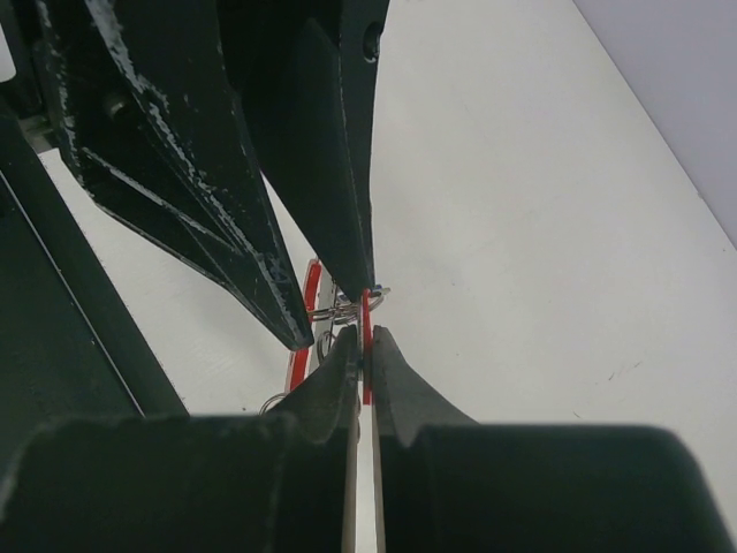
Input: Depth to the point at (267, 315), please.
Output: The depth is 13.9cm.
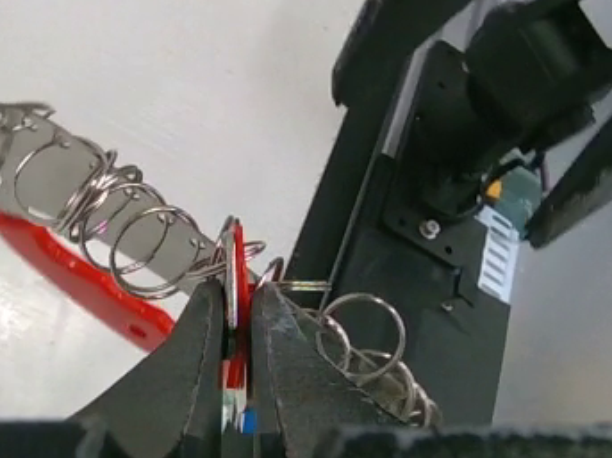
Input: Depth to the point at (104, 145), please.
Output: The depth is 41.1cm.
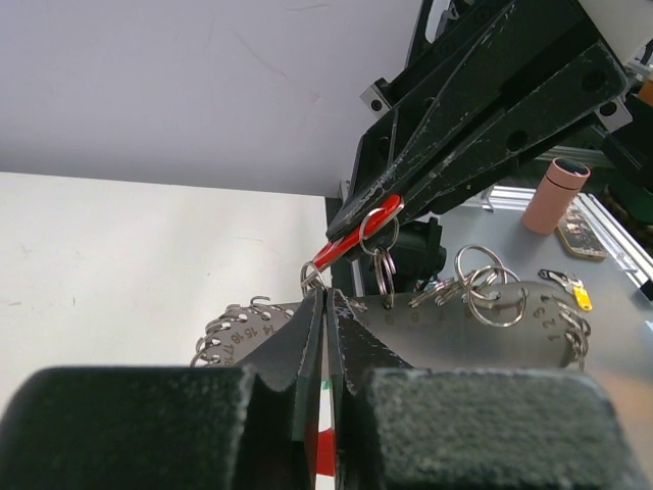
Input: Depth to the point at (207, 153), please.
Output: The depth is 75.5cm.
